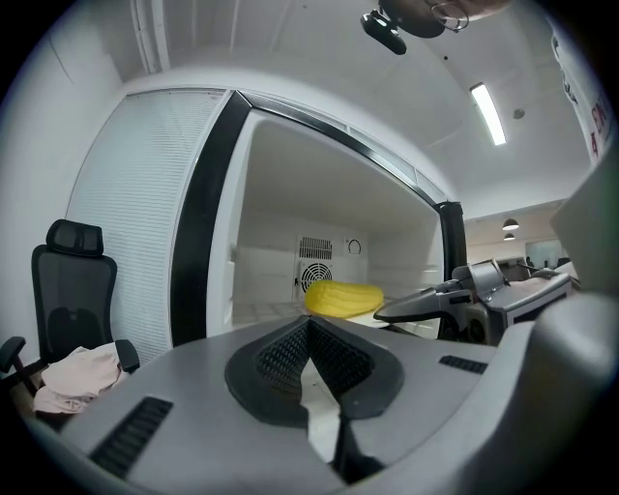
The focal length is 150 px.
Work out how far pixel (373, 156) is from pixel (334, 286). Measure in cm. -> about 16.2 cm
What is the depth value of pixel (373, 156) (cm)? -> about 14.3 cm
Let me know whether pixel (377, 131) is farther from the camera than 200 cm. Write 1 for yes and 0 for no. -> 0
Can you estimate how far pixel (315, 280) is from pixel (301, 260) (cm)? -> about 5.6 cm
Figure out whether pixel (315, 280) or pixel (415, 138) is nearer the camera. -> pixel (315, 280)
